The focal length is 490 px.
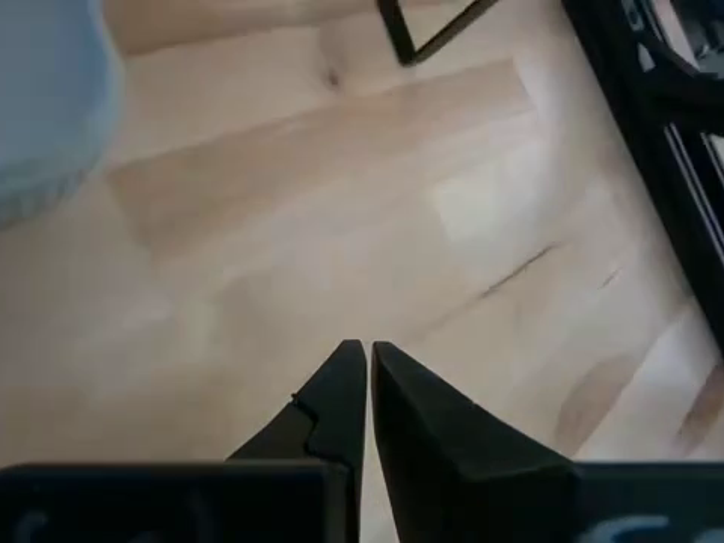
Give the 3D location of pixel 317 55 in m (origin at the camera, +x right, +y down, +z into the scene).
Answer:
(-0.017, -0.083, 0.188)

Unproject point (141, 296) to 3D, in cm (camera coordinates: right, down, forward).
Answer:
(-6.2, 0.7, 13.2)

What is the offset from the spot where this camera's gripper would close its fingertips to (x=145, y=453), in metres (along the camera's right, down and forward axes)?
(-0.058, 0.028, 0.014)

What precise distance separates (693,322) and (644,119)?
0.421 feet

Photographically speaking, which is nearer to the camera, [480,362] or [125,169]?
[125,169]

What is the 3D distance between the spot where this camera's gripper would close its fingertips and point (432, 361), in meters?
0.084

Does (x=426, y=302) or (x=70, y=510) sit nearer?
(x=70, y=510)

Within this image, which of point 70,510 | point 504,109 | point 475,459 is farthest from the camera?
point 504,109

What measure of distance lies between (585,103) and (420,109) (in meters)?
0.138

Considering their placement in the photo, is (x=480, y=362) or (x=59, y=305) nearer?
(x=59, y=305)

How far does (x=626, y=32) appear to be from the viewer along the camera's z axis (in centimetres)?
29.7

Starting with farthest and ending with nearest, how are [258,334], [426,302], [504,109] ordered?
[504,109] → [426,302] → [258,334]

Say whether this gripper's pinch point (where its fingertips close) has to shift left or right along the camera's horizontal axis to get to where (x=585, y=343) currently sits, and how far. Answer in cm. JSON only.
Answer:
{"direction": "right", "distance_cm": 10.9}

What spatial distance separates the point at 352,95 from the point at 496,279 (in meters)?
0.100

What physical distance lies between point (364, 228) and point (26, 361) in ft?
0.378

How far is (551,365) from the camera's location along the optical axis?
230 mm

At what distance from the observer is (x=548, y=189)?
258 millimetres

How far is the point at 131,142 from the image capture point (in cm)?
13.8

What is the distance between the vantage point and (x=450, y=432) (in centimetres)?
6.5

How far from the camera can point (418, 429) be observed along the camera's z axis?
70mm

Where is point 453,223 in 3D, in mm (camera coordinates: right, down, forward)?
(38, -20, 212)

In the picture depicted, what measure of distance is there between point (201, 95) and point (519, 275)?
0.157 m

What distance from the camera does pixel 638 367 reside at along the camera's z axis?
0.273m

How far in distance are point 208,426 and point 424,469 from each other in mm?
86

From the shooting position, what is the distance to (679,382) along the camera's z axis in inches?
11.56

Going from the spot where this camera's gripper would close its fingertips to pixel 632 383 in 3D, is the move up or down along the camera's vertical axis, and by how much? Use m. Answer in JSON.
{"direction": "down", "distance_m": 0.039}

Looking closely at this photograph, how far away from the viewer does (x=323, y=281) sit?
16.8 centimetres
